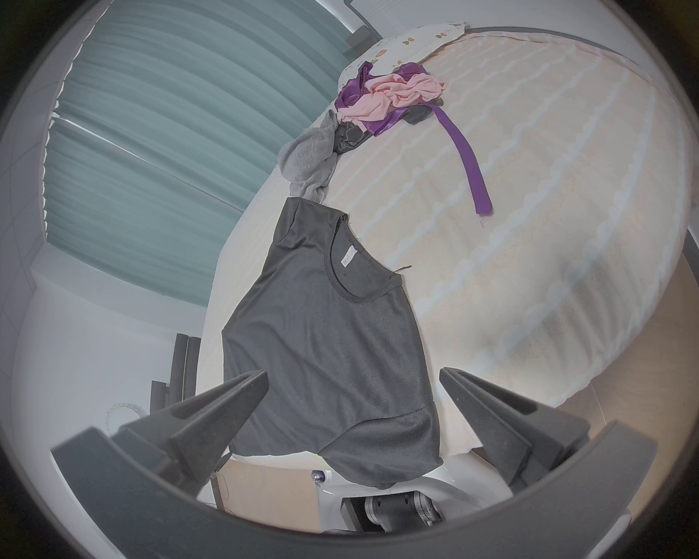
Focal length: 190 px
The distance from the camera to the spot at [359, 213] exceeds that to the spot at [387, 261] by 7.3 cm.
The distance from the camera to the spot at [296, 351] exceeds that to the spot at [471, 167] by 10.2 cm.
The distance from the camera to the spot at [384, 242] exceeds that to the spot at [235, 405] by 19.0 cm.
